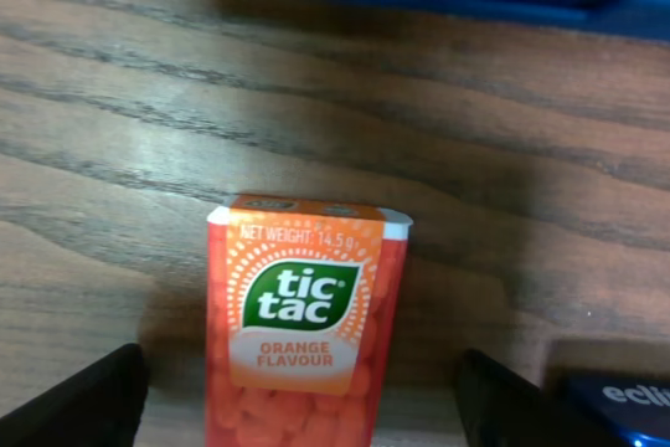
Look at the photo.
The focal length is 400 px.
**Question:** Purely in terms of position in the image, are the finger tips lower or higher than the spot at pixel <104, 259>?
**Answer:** Lower.

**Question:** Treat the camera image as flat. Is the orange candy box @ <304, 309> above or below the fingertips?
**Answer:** Above.

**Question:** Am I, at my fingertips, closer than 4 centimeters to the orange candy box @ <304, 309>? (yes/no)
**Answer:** Yes.

